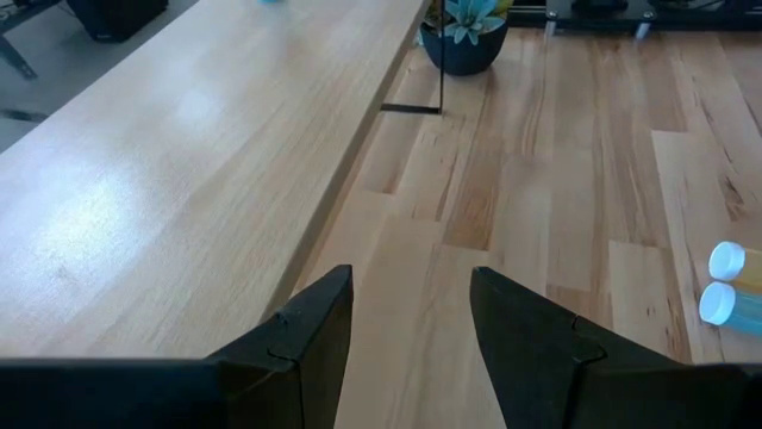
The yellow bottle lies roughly 269 mm from the fingertips.
